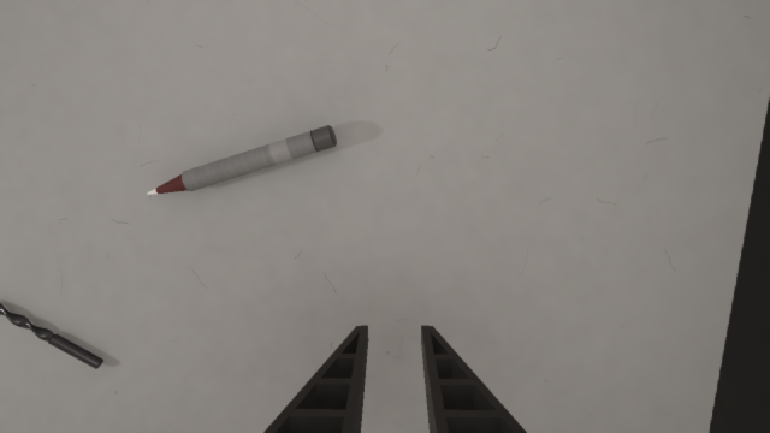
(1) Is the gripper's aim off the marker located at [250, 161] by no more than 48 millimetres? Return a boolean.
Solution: false
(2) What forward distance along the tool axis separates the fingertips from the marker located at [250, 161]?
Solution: roughly 95 millimetres
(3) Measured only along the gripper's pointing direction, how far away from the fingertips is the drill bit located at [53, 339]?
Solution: roughly 102 millimetres
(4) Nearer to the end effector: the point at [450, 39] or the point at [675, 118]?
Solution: the point at [450, 39]
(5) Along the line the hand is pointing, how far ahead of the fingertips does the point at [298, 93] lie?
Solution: roughly 107 millimetres
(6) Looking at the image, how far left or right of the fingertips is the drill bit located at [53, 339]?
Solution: left 211 millimetres
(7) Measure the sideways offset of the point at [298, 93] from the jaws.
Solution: left 52 millimetres
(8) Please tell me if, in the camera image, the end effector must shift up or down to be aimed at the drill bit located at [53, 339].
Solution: down
